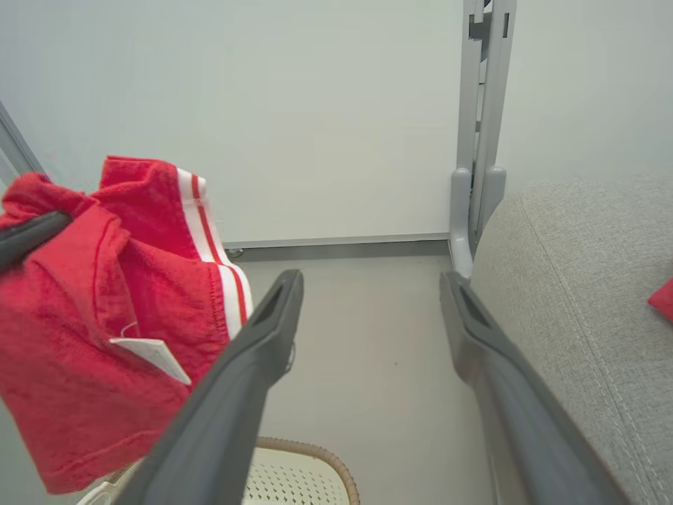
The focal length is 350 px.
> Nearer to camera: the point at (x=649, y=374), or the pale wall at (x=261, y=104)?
point at (x=649, y=374)
